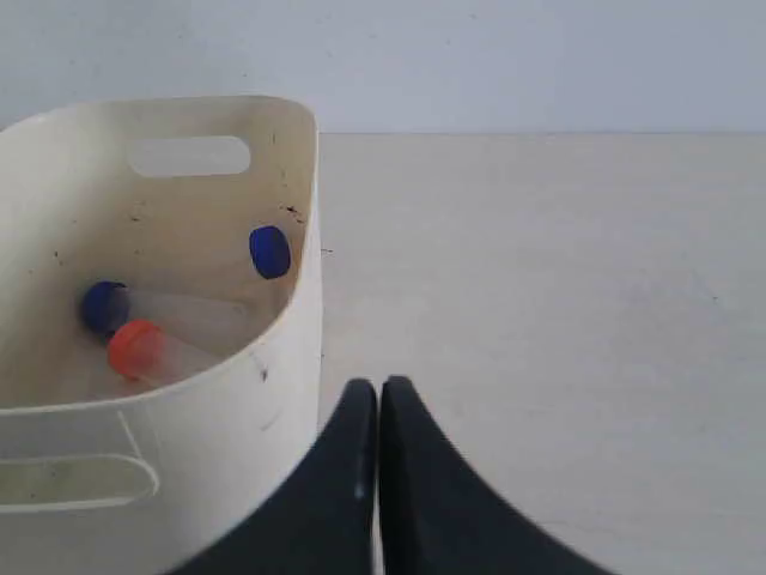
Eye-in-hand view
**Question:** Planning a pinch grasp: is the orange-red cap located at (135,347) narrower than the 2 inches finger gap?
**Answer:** yes

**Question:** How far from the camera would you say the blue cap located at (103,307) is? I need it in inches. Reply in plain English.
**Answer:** It's roughly 15.4 inches from the lens.

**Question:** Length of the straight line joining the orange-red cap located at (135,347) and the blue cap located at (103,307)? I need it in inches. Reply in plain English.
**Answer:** 2.0 inches or so.

